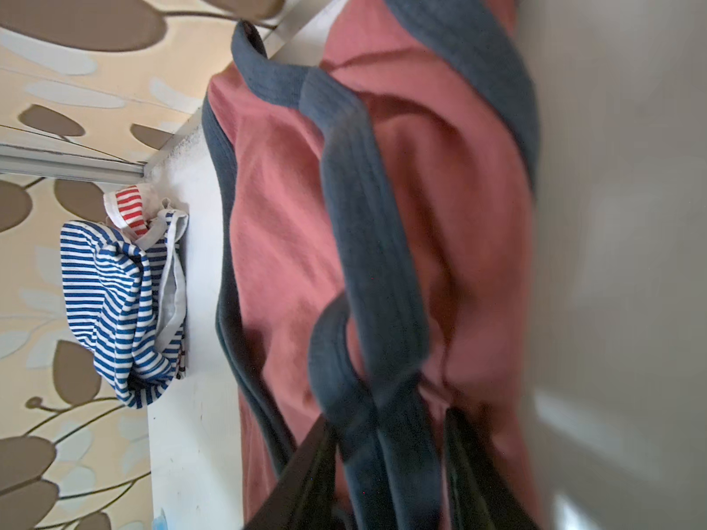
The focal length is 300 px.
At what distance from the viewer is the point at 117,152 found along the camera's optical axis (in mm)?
491

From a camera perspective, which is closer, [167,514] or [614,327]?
[614,327]

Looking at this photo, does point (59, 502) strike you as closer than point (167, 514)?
No

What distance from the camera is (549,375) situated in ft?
0.26

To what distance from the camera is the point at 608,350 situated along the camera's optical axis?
68 millimetres

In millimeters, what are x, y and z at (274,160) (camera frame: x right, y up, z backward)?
(-32, 42, -128)

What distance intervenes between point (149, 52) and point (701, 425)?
1.145ft

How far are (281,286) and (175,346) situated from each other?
0.28 metres

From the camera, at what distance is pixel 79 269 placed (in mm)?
421

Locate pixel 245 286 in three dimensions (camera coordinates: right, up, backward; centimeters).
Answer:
(-5.5, -1.0, -16.4)

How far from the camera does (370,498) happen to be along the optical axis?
88mm

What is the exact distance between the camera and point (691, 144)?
53 millimetres

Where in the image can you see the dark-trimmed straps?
[368,275]

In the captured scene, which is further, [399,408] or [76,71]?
[76,71]

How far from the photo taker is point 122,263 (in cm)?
31.9

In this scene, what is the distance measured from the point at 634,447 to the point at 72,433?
0.80 metres

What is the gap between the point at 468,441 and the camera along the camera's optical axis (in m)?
0.07

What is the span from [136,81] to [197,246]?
14.4cm
